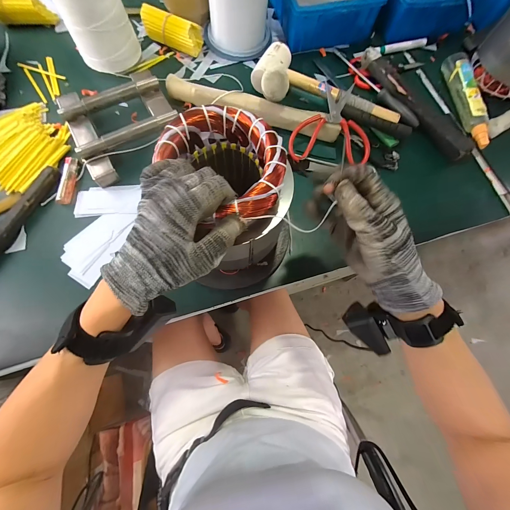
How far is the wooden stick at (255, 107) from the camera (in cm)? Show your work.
Endpoints: (165, 83), (340, 132)
True size: about 33.8 cm
Size in the image = sqrt((340 - 165)^2 + (132 - 83)^2) = 182 px
Focal length: about 240 px
Distance from the camera = focal length * true size / size in the image = 240 * 33.8 / 182 = 44.6 cm
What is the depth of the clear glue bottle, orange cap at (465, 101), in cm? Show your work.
Endpoints: (451, 55), (486, 146)
True size: about 19.4 cm
Size in the image = sqrt((486 - 451)^2 + (146 - 55)^2) = 97 px
Distance from the camera = focal length * true size / size in the image = 240 * 19.4 / 97 = 48.0 cm
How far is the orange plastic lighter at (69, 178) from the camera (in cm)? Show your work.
Endpoints: (74, 157), (63, 204)
True size: about 8.2 cm
Size in the image = sqrt((74 - 63)^2 + (204 - 157)^2) = 48 px
Distance from the camera = focal length * true size / size in the image = 240 * 8.2 / 48 = 41.0 cm
